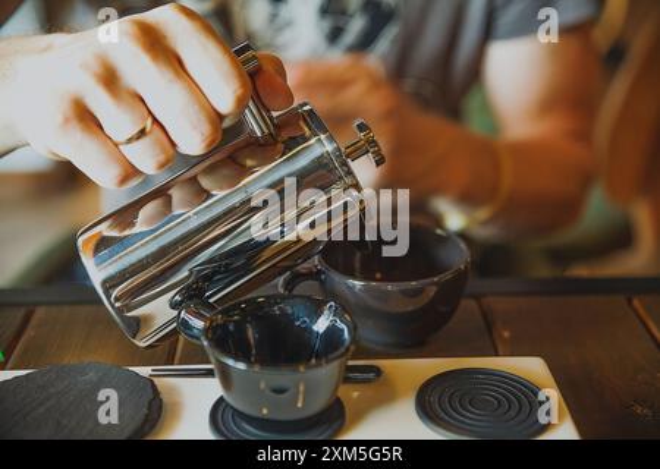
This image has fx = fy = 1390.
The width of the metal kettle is 8.6 cm.
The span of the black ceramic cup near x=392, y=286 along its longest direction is 12.8 cm.
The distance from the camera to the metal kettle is 87.6 cm.
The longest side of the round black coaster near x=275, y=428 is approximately 8.1 cm.
